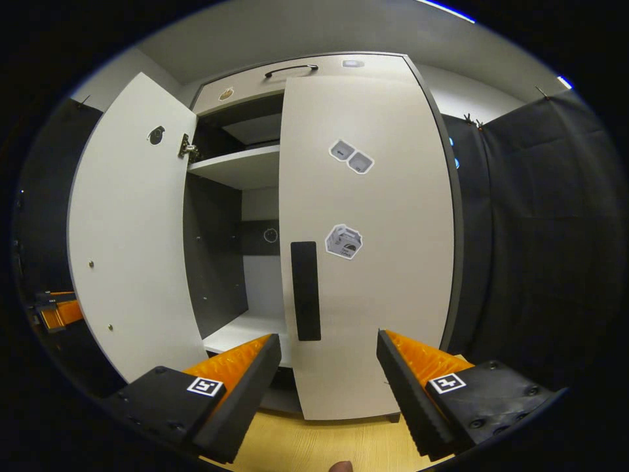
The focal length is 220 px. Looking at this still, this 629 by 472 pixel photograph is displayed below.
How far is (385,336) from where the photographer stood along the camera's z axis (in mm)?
123

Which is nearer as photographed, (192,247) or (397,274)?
(397,274)

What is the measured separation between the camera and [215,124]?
16.62 inches

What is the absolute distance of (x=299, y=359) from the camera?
284 mm

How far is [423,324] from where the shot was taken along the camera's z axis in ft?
0.842

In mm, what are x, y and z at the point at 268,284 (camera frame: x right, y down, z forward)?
(-149, 177, 647)

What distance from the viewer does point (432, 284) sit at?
0.256 metres

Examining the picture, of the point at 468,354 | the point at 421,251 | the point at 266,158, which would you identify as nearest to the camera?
the point at 421,251

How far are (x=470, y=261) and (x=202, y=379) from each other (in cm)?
110.7

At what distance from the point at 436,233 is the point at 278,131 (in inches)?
20.86

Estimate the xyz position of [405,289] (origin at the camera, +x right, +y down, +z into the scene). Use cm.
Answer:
(12.5, 8.3, 26.1)

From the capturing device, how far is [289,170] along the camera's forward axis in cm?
28.2

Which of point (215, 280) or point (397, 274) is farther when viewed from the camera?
point (215, 280)

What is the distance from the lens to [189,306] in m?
0.363

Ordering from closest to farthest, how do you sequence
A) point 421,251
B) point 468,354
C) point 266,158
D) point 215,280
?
1. point 421,251
2. point 266,158
3. point 215,280
4. point 468,354

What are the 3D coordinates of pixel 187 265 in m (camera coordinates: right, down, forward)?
(-0.269, 0.068, 0.385)

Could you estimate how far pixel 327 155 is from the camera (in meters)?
0.277

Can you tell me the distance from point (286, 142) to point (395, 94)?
0.721 feet

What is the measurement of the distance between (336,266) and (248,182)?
0.414 m

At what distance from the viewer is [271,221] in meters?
0.644

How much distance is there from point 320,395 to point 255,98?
680mm

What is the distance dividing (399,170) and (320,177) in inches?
4.37
